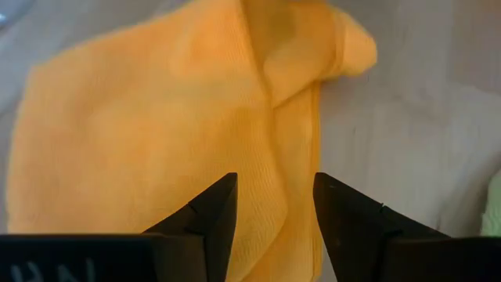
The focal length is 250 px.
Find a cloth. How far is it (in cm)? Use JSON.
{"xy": [173, 117], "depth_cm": 16.3}
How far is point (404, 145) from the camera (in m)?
0.173
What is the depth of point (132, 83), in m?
0.174
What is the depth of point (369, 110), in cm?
18.1
